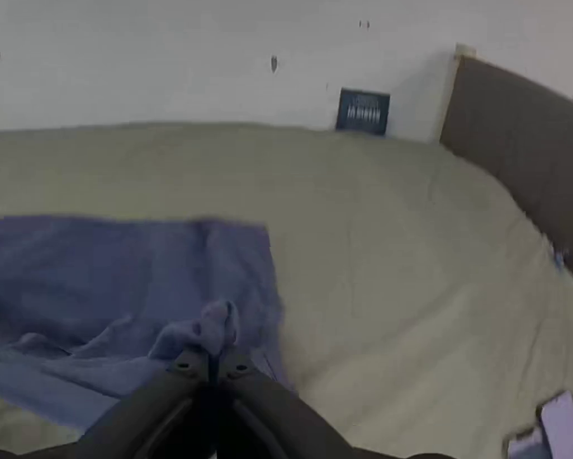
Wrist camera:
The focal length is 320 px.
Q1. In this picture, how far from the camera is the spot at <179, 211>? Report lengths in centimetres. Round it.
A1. 50 cm.

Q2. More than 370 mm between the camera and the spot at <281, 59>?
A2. Yes.

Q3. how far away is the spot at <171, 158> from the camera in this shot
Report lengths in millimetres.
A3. 664 mm.

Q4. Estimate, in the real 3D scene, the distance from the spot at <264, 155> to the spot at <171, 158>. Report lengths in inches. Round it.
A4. 8 in.

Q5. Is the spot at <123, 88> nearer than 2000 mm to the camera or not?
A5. Yes.

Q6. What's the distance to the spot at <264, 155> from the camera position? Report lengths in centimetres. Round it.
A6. 73 cm.

